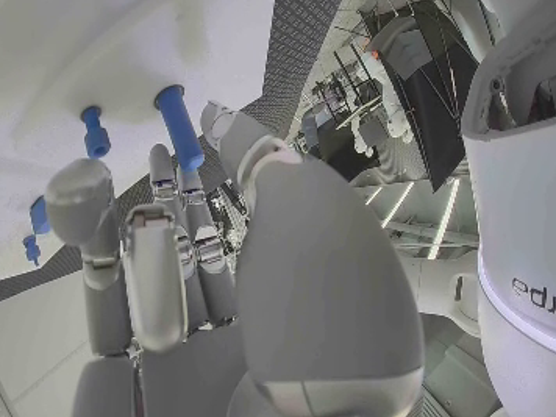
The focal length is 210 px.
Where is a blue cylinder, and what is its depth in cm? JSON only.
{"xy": [186, 146], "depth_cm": 11.5}
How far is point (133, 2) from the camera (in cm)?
6.3
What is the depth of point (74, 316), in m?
0.60
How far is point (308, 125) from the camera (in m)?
1.85
